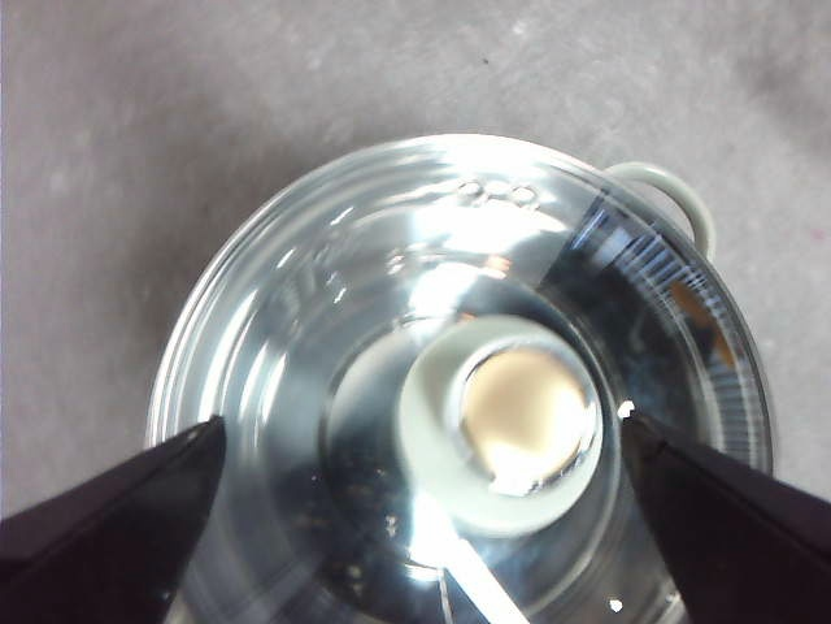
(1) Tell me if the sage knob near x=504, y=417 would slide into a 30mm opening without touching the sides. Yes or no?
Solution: No.
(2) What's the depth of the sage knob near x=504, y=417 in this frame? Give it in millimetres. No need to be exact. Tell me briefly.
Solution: The camera is 178mm from the sage knob near x=504, y=417.
